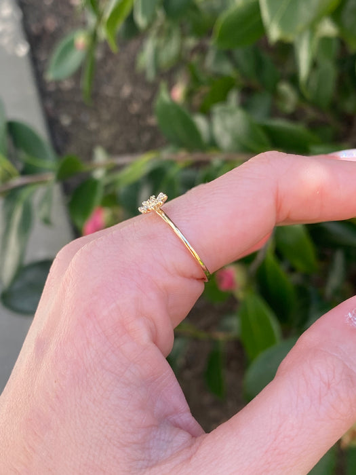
By my estimate, the gold ring is 154 millimeters from the camera.
The z-distance from the camera to the flower-shaped diamond setting is 154 millimeters.
In this image, the depth of pixel [56, 332] is roughly 144 millimeters.
Of pixel [140, 340] and pixel [13, 188], the one sitting further away is pixel [13, 188].
Pixel [292, 177] appears at a camera distance of 158 millimeters.
From the gold ring at [157, 210] to pixel [292, 177] it is 30 millimeters.
